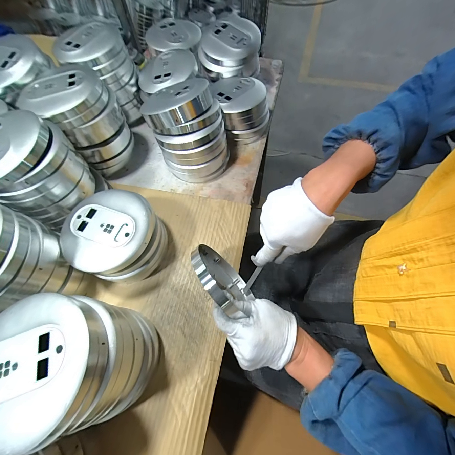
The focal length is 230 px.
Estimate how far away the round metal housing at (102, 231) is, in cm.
35.2
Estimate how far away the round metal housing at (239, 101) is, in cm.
53.5
